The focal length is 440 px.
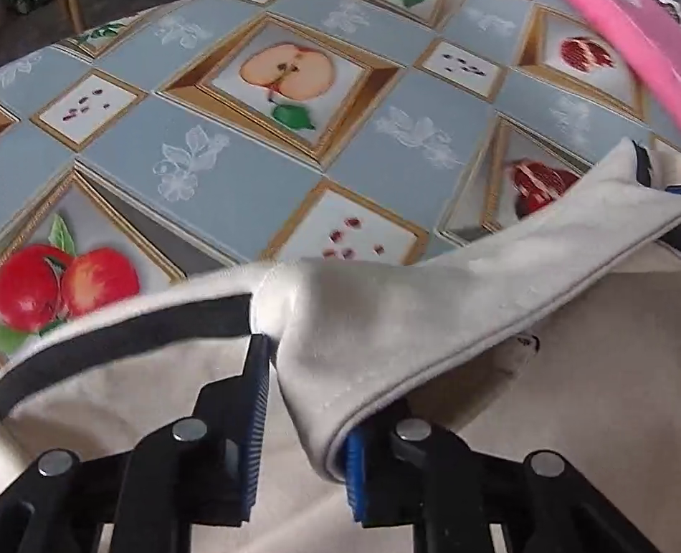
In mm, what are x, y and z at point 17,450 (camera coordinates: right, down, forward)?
(-127, 74, 132)

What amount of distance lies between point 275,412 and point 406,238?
0.386 ft

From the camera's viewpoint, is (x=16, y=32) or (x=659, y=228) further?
(x=16, y=32)

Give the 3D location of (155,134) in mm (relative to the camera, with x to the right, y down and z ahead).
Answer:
(-116, -89, 248)

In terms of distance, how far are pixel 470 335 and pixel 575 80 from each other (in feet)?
1.149

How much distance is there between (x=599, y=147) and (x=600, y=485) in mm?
254

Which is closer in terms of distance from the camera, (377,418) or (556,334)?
(377,418)

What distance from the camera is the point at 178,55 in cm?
28.9

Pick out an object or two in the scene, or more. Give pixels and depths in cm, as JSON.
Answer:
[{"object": "glossy tabletop", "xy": [229, 129], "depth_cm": 25.8}]

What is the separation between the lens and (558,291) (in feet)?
0.380

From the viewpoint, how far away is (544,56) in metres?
0.351

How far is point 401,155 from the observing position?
0.265 metres

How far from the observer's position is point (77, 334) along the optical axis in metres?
0.129

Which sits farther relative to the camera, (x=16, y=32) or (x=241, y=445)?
(x=16, y=32)

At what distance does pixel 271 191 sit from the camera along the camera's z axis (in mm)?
238

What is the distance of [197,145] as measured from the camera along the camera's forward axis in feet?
0.816

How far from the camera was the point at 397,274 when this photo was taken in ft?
0.425

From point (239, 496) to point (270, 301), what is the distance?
2.42 inches
